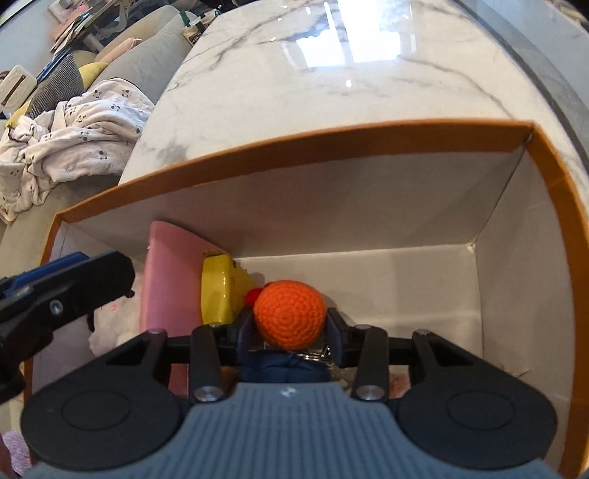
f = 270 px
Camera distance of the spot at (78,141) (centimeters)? Approximately 51.8cm
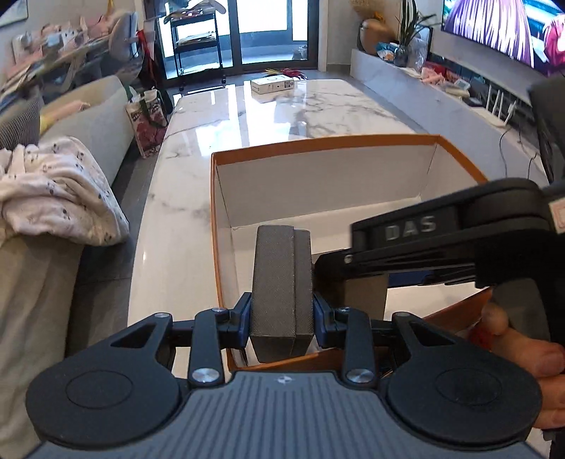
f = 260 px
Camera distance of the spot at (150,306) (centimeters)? Approximately 26.7cm
